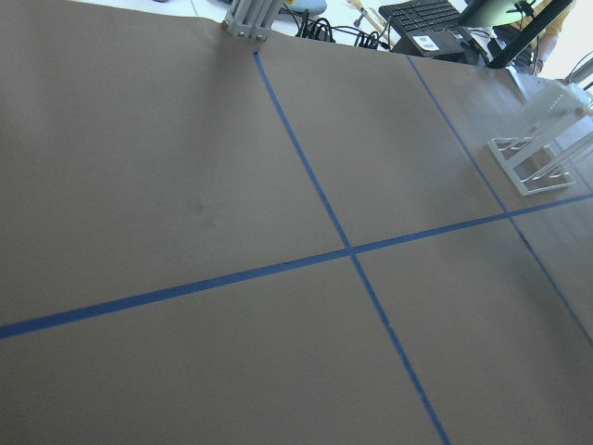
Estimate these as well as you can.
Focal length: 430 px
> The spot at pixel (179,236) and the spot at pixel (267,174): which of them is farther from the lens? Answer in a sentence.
Seen from the camera, of the spot at pixel (179,236) and the spot at pixel (267,174) the further one is the spot at pixel (267,174).
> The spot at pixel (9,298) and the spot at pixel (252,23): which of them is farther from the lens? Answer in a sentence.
Seen from the camera, of the spot at pixel (9,298) and the spot at pixel (252,23) the further one is the spot at pixel (252,23).
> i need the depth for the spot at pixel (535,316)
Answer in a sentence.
The distance from the camera to the spot at pixel (535,316) is 0.631 meters.
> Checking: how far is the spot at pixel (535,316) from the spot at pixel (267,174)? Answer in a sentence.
The distance of the spot at pixel (535,316) from the spot at pixel (267,174) is about 0.442 meters.
